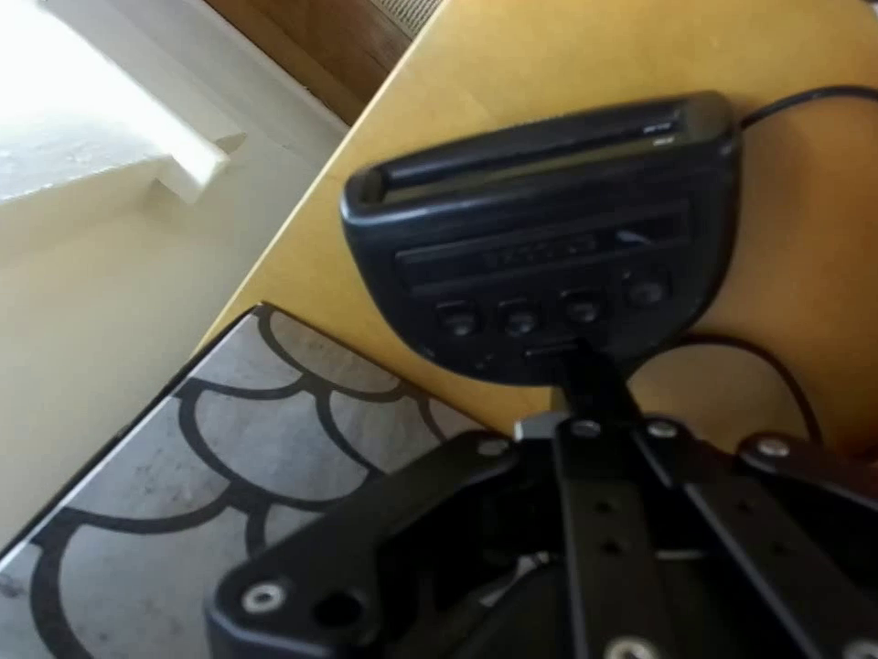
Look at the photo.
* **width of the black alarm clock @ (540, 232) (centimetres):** 6
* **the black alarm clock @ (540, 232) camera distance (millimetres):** 154
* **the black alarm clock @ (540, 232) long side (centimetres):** 9
